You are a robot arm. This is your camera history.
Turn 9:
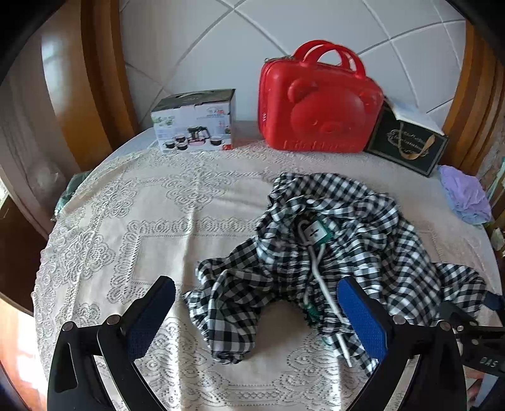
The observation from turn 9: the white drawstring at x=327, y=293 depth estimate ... 19 cm.
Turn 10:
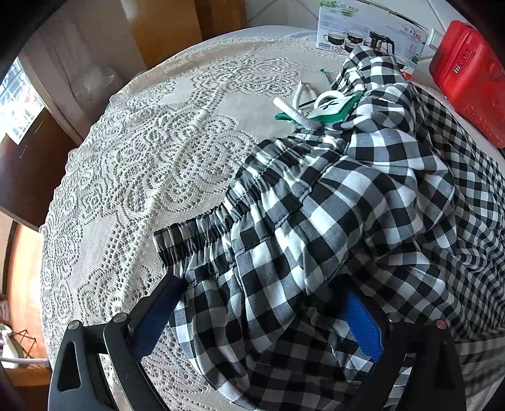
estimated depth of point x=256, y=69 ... 20 cm.
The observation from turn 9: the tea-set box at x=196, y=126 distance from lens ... 39 cm.
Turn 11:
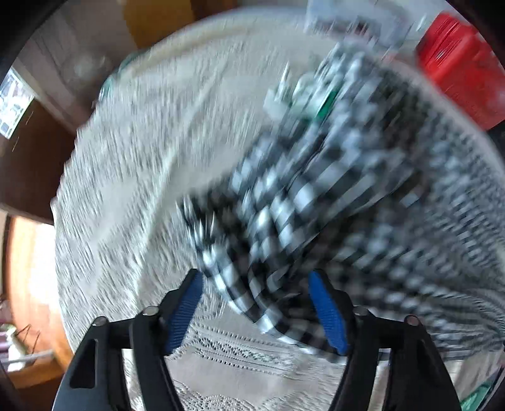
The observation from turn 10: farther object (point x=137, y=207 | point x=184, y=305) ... Point x=137, y=207.
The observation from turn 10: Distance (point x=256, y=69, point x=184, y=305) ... 27 cm.
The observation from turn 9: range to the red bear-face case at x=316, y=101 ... 32 cm.
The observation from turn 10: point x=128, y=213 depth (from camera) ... 13 cm.
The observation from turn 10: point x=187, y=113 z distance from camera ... 17 cm.
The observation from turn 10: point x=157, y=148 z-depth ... 15 cm.
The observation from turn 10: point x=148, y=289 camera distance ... 10 cm.
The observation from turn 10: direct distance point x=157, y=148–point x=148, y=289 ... 12 cm.
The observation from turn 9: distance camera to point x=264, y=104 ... 36 cm.
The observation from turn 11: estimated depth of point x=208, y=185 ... 16 cm.
